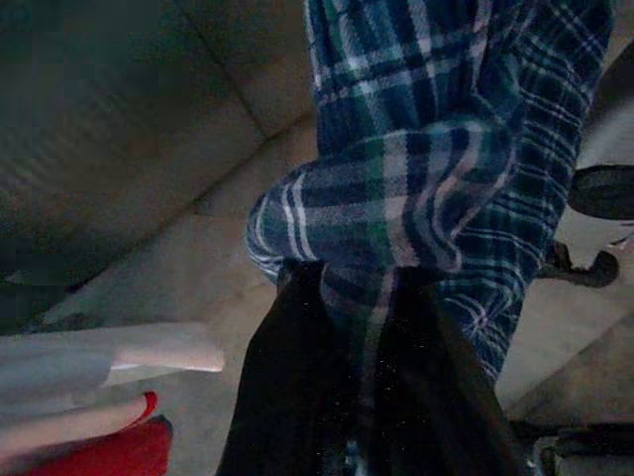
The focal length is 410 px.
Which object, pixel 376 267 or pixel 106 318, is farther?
pixel 106 318

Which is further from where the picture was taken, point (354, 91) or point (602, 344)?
point (602, 344)

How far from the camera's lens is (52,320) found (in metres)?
0.894

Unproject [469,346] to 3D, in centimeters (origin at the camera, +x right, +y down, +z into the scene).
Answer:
(2.4, 1.7, 6.3)

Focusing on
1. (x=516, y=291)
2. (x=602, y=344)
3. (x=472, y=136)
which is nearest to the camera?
(x=472, y=136)

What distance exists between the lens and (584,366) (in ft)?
1.965

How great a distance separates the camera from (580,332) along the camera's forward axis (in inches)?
24.11

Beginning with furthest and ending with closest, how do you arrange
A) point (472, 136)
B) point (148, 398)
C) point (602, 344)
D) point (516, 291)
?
point (602, 344) → point (148, 398) → point (516, 291) → point (472, 136)

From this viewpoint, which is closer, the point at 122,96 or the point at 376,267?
the point at 376,267

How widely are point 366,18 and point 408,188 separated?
28 millimetres

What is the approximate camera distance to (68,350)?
46.1 centimetres

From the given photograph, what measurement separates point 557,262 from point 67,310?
38.58 inches

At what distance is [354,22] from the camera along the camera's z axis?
63mm

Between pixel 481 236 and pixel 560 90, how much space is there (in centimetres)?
8.2

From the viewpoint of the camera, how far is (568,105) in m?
0.162

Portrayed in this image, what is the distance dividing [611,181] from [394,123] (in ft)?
1.163

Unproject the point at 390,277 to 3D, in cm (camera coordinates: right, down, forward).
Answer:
(1.1, 0.6, 6.2)

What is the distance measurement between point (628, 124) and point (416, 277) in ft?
1.047

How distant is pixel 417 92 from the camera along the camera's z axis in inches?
2.43

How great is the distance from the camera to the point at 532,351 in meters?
0.623

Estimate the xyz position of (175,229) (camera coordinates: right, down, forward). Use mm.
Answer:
(-310, -17, 882)

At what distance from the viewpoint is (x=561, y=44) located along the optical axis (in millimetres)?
160

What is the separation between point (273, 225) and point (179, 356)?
61.4 centimetres
